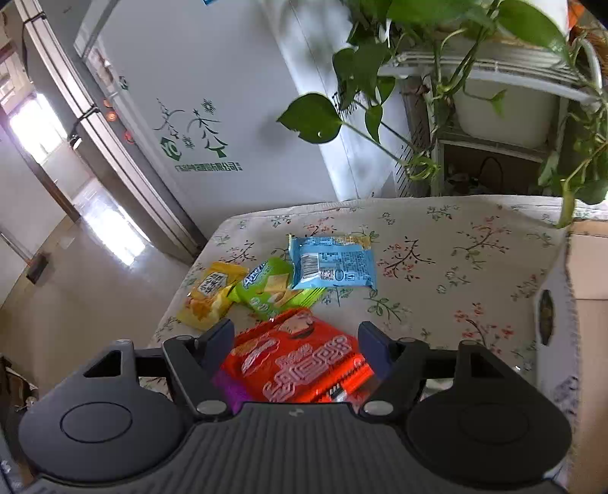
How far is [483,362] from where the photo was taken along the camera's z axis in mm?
68

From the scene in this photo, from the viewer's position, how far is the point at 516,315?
0.562ft

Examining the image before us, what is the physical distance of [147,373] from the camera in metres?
0.080

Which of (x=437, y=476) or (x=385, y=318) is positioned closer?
(x=437, y=476)

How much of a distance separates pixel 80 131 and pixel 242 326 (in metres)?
0.651

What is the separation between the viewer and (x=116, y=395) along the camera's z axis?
0.053m

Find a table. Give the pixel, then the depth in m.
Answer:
[456,243], 0.241 m

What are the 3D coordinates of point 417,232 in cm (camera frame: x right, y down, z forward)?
(12.4, -2.8, 26.8)

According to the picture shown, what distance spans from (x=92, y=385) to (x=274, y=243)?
0.286 metres

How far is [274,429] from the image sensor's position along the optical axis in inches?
1.96

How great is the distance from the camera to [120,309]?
0.903 meters

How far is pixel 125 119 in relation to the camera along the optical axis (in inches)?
19.25

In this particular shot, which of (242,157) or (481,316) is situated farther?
(242,157)

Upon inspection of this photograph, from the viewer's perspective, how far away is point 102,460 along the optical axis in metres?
0.033

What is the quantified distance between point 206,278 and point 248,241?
7.5cm

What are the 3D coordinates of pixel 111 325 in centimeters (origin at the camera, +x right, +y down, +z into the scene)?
(-68.2, 24.4, 87.4)

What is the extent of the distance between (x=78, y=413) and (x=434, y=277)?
9.91 inches

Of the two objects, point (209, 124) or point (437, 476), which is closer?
point (437, 476)
